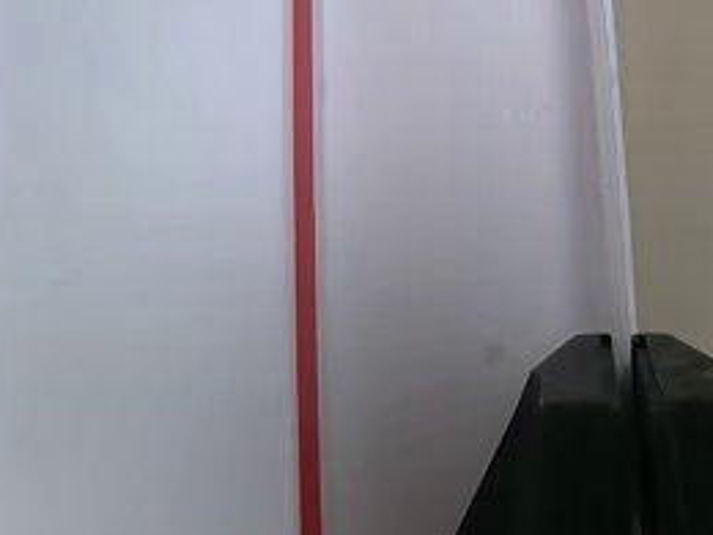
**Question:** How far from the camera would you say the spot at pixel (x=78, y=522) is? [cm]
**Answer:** Maybe 14 centimeters.

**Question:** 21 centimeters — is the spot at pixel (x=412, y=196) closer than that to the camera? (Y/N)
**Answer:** Y.

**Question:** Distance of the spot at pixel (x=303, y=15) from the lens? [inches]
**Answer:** 6 inches, roughly.

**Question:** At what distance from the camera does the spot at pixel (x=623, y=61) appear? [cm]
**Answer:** Close to 14 centimeters.

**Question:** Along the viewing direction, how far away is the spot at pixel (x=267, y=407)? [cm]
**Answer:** It's roughly 13 centimeters from the lens.

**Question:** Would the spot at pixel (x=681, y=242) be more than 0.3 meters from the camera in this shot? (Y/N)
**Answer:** N.

